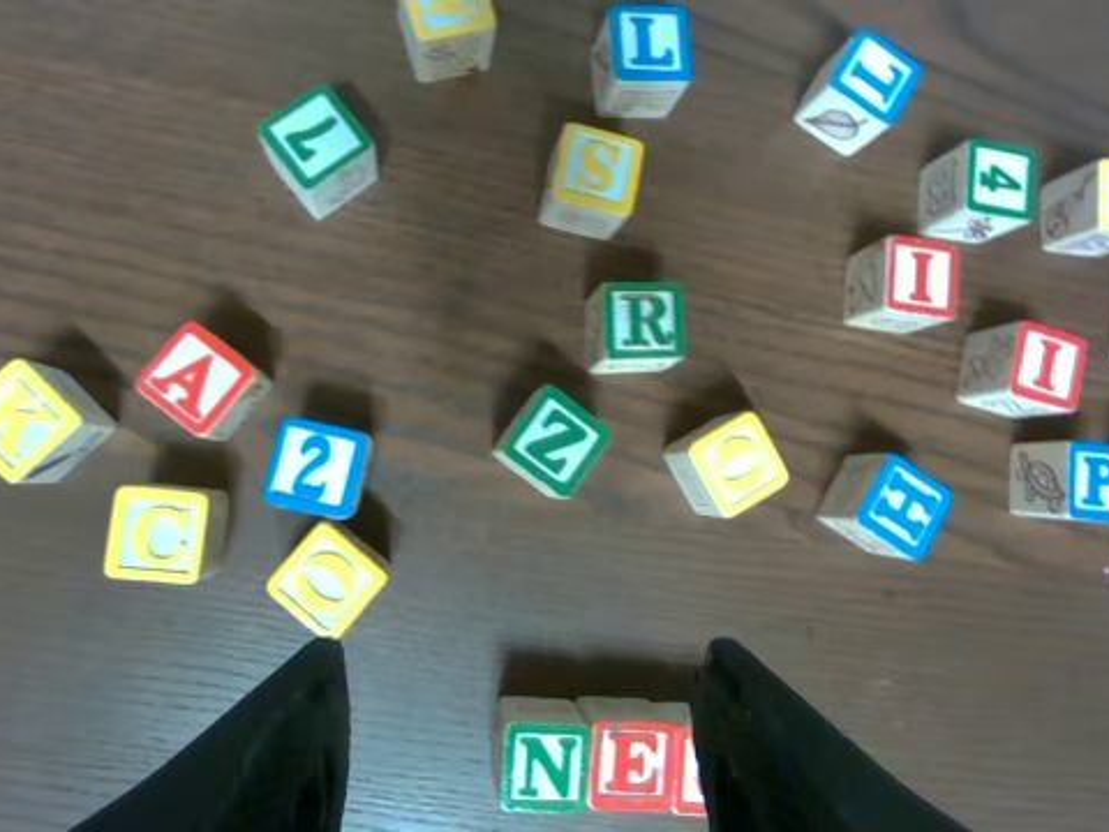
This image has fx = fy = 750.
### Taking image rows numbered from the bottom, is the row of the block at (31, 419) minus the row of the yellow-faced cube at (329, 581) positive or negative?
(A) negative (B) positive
(B) positive

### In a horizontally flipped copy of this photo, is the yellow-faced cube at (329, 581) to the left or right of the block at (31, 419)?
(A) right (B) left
(B) left

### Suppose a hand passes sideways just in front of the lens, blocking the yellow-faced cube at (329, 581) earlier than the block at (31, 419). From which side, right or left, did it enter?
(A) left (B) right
(B) right

